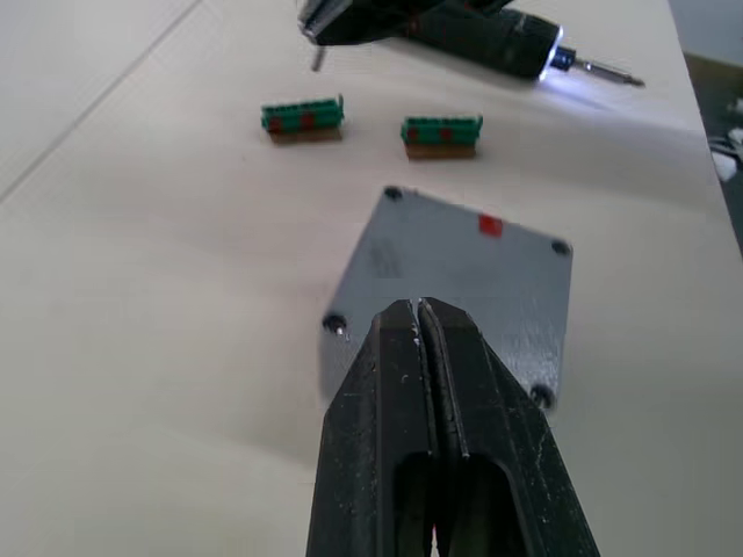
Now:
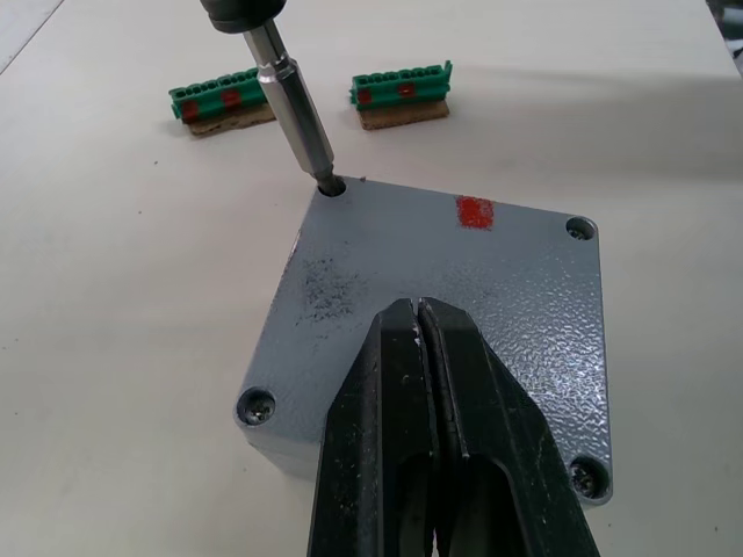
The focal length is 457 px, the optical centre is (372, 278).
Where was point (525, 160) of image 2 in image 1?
[531, 200]
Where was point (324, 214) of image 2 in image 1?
[387, 210]
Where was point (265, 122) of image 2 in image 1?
[331, 142]
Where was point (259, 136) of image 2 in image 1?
[326, 152]
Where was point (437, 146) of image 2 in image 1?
[463, 180]
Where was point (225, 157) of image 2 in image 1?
[298, 164]
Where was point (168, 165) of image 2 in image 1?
[254, 164]
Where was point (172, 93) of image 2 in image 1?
[263, 107]
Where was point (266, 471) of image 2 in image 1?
[315, 391]
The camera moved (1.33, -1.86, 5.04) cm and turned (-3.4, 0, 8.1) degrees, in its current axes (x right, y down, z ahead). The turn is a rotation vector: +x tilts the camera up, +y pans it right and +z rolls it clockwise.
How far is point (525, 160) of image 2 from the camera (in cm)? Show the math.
Match in image 1: (531, 200)
Lens distortion: small
Without the rotation = (531, 200) rotated by (3.4, 0, -8.1) degrees = (518, 150)
Parallax in y = 150 − 160 = -10 px
Pixels from centre = 150 − 278 = -128 px
Depth = (focal length × move down − pixels from centre × move ahead) / parallax = (457 × (-1.86) − (-128) × 5.04) / (-10) = (-850.02 − (-645.12)) / (-10) = -204.9 / (-10) = 20.5 cm
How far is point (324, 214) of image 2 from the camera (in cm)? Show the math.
Match in image 1: (387, 210)
Lens distortion: small
Without the rotation = (387, 210) rotated by (3.4, 0, -8.1) degrees = (375, 181)
Parallax in x = 375 − 324 = 51 px
Pixels from centre = 375 − 372 = 3 px
Depth = (focal length × move right − pixels from centre × move ahead) / parallax = (457 × 1.33 − 3 × 5.04) / 51 = (607.81 − 15.12) / 51 = 592.69 / 51 = 11.6 cm
